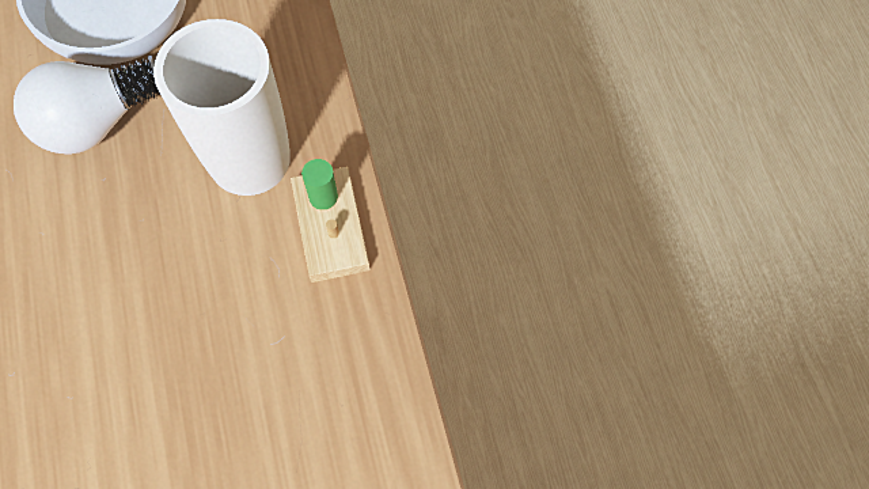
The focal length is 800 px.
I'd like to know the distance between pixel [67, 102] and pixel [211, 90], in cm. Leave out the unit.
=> 8
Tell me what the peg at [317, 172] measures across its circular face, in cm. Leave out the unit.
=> 2
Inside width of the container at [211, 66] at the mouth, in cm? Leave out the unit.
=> 5
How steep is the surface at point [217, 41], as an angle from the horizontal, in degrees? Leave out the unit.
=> 90
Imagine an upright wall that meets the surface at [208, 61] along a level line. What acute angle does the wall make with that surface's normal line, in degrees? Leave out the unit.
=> 89
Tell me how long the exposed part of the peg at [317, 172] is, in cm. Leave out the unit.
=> 3
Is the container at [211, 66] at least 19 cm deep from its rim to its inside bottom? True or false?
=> false
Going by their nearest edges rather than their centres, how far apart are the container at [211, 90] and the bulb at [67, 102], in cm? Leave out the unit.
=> 3
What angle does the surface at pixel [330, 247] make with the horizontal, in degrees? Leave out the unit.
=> 0
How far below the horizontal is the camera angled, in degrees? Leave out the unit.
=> 68
